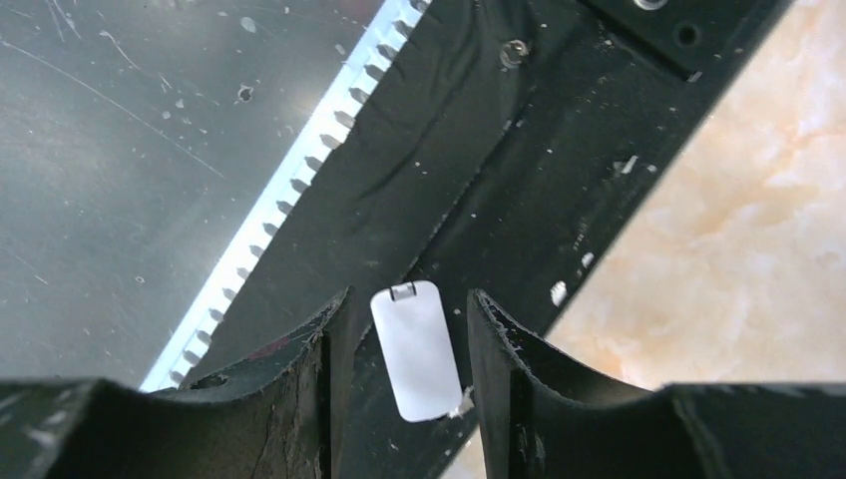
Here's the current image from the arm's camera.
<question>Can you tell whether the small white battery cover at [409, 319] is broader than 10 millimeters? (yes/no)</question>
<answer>Yes.</answer>
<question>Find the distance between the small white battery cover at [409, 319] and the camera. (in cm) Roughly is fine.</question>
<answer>17 centimeters.</answer>
